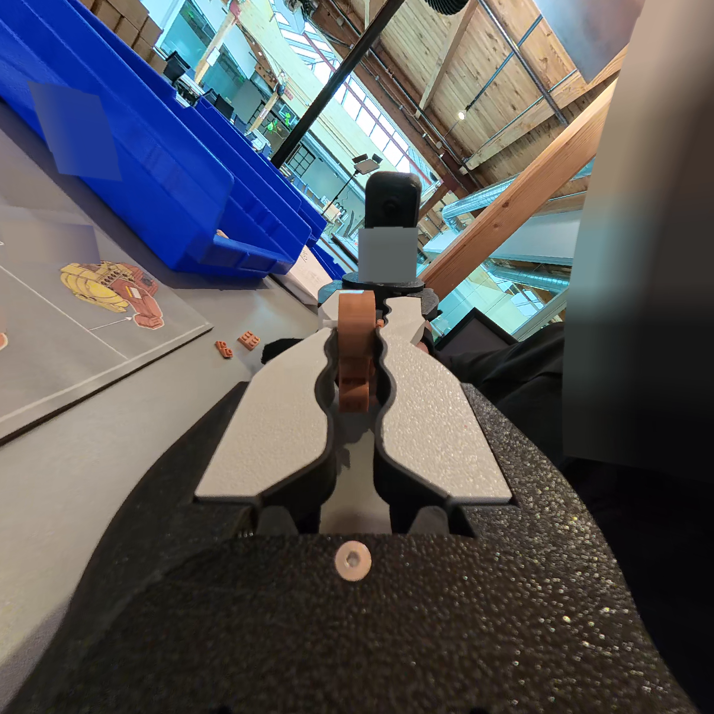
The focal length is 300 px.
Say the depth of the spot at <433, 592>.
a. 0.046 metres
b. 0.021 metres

a

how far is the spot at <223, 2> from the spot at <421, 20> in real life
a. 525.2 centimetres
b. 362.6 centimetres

b

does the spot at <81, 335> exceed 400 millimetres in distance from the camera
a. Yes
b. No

b

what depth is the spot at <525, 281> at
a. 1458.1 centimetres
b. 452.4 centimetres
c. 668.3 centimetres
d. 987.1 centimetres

b

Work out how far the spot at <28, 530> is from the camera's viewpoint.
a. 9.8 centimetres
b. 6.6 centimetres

a

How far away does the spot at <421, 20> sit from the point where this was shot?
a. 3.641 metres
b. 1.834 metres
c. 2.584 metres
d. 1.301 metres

a

